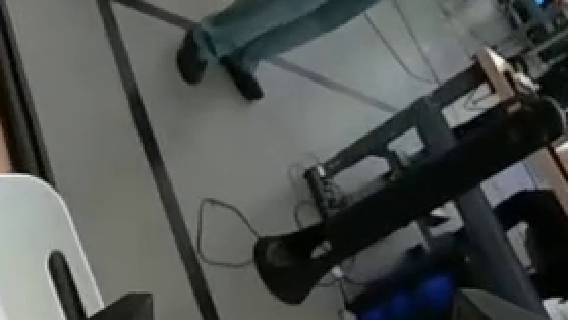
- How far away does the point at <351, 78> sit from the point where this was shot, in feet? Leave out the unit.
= 12.2
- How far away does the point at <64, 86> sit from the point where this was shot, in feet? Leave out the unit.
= 6.1
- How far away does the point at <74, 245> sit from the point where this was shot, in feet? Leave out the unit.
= 1.2
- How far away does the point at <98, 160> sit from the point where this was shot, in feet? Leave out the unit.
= 5.9
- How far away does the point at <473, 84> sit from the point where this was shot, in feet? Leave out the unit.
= 8.4
